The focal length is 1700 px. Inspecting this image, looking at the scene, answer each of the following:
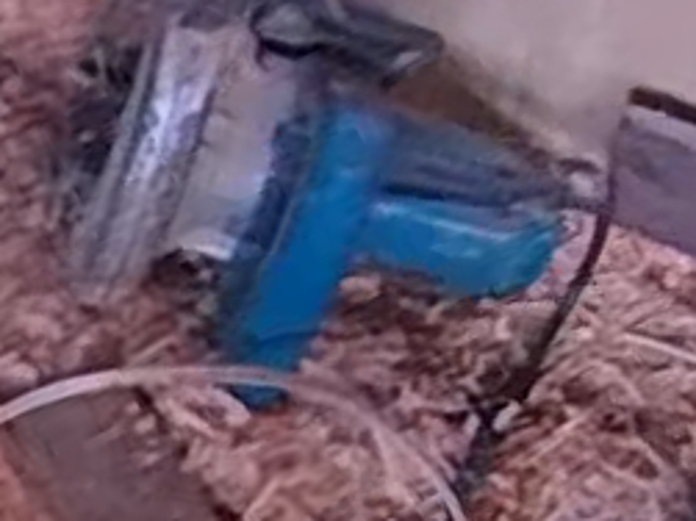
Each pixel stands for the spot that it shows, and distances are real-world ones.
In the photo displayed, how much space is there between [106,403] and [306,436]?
89mm

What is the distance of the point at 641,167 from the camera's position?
801 millimetres

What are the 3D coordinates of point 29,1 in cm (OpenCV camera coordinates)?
(-18.6, -15.0, 102.6)

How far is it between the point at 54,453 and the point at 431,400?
168 millimetres

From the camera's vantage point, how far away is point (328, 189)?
0.703 meters

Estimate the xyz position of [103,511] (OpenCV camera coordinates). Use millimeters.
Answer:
(-103, 106, 721)

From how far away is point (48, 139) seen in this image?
89.6 centimetres

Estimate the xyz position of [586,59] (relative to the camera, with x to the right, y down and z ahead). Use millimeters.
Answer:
(119, -100, 853)

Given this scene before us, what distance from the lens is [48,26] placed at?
1020 millimetres

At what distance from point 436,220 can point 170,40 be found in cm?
15.9

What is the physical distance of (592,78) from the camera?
2.796 ft

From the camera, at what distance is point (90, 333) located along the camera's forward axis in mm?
776

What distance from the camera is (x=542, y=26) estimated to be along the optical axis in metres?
0.864

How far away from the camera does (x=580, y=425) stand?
2.561 ft

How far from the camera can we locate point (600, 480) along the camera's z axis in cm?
73.8
